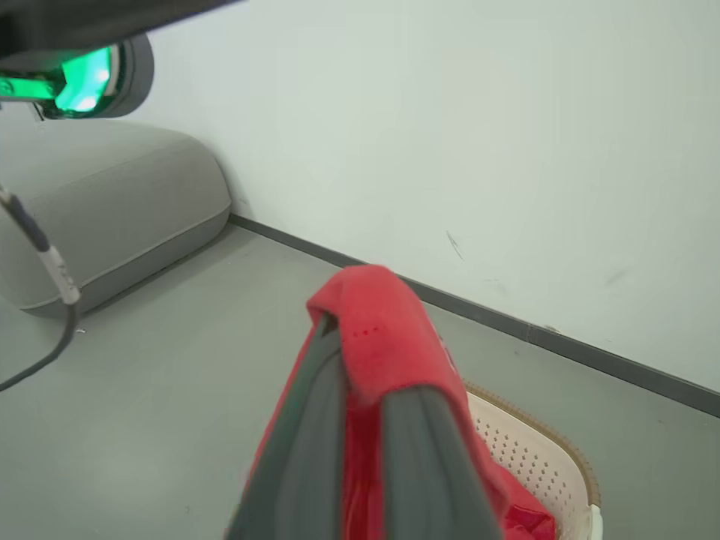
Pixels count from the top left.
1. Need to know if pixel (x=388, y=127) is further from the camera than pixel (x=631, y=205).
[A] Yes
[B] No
[A] Yes
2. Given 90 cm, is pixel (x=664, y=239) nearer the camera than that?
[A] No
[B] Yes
[B] Yes
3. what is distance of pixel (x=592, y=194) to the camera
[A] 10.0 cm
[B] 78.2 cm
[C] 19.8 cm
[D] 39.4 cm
[D] 39.4 cm
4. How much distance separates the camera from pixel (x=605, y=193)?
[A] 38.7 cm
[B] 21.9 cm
[A] 38.7 cm
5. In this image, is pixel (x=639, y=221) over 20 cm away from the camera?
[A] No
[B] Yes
[B] Yes
